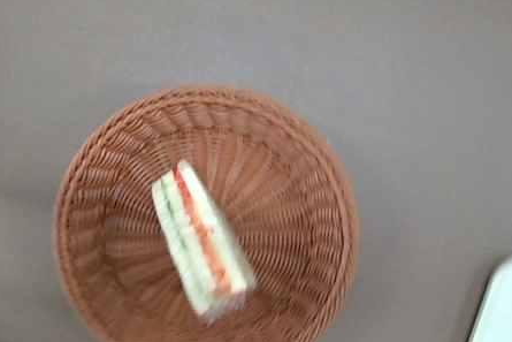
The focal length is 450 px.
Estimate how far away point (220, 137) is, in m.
0.449
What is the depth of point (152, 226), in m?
0.467
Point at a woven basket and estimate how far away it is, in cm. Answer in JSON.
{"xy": [279, 183], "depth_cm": 45.6}
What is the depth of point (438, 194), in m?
0.471
